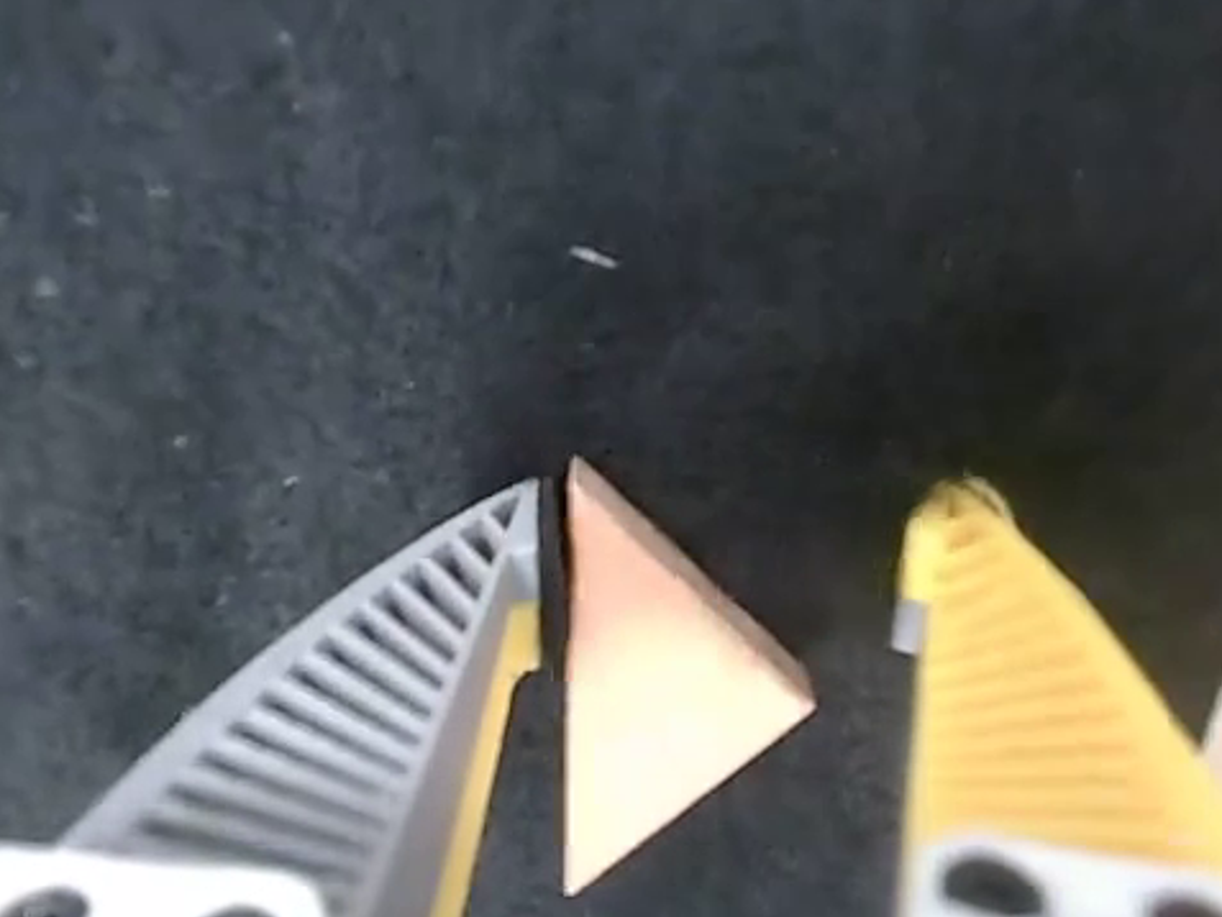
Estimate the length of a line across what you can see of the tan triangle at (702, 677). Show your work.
True size ≈ 2.4 cm
Endpoints: (564, 677), (808, 677)
Size in pixels = 808 - 564 = 244 px
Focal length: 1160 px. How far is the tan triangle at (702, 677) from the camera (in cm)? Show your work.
Distance = focal length × true size / size in pixels = 1160 × 2.4 / 244 = 11.4 cm
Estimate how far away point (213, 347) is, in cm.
10.6
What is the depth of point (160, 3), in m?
0.10
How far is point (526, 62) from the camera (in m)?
0.10
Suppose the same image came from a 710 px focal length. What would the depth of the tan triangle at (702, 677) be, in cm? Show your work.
Distance = focal length × true size / size in pixels = 710 × 2.4 / 244 = 7.0 cm
